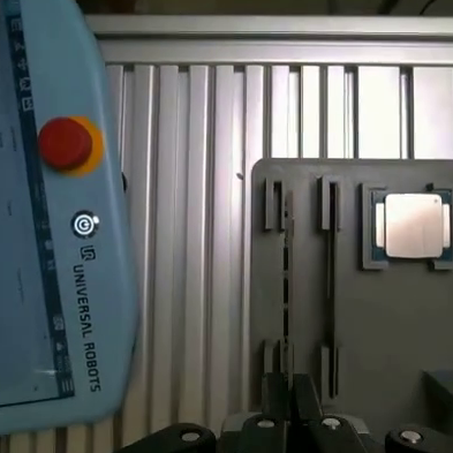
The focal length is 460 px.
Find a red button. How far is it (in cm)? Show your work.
Position in the image: (63, 140)
Edge pixels: (38, 144), (91, 144)
Apparent size = 91 - 38 = 53 px
Real size: about 2.9 cm
Depth = focal length * real size / apparent size = 460 * 2.9 / 53 = 25.2 cm
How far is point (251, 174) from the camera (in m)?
0.316
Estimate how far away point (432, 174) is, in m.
0.312
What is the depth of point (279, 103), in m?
0.325
